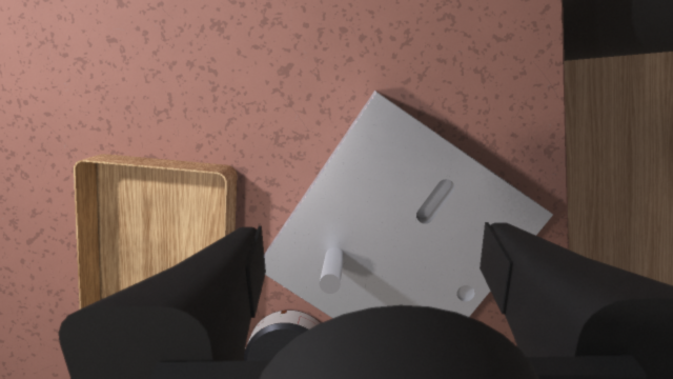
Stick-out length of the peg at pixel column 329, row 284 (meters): 0.059
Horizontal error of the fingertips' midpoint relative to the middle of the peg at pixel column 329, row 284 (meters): 0.099
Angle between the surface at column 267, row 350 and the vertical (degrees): 90
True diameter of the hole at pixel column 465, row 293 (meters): 0.015
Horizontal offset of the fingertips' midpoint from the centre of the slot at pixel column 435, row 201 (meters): 0.073
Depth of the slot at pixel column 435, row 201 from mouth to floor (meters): 0.018
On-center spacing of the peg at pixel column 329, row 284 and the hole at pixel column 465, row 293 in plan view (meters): 0.118
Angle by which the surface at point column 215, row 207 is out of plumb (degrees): 90
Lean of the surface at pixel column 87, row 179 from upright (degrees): 0
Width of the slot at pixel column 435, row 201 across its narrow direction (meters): 0.015
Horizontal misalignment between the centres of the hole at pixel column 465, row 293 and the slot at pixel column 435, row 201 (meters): 0.087
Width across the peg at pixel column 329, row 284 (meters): 0.016
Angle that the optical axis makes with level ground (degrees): 77
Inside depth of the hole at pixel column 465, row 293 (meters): 0.006
